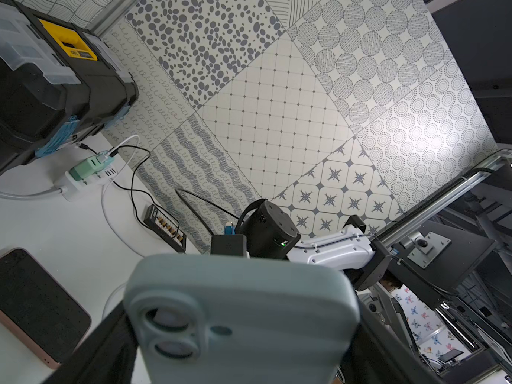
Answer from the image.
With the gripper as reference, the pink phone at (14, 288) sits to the left.
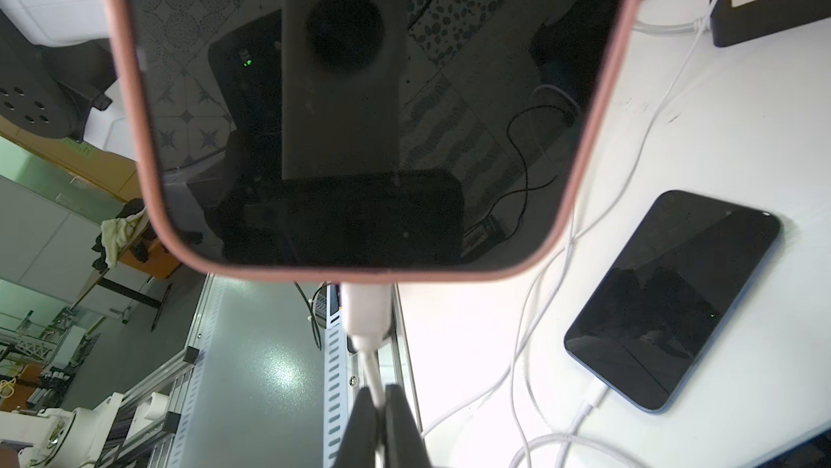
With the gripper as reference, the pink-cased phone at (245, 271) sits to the left.
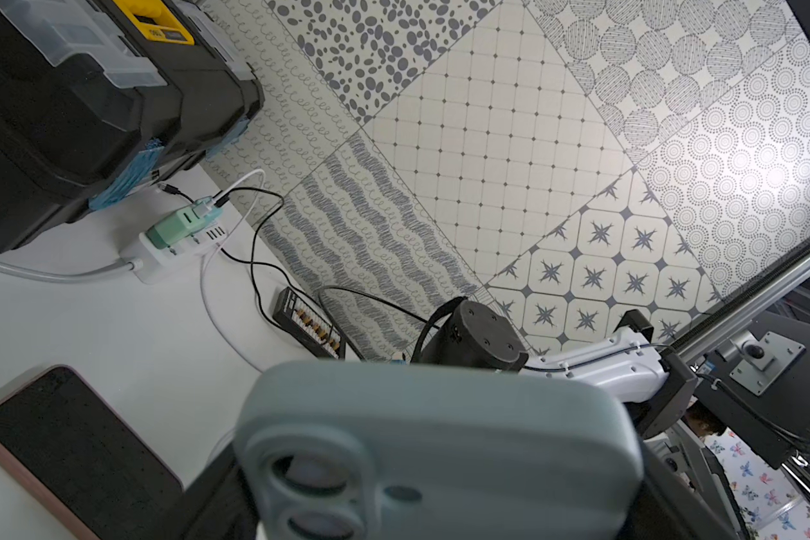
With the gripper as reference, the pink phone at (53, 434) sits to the left.
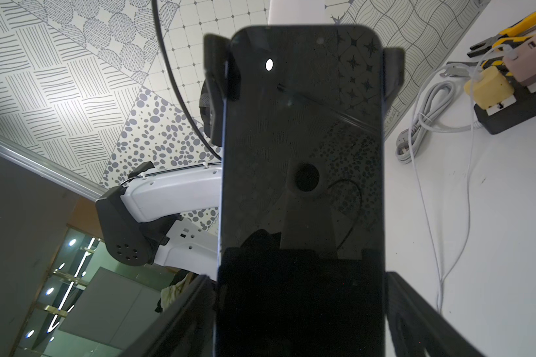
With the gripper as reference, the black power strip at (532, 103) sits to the right.
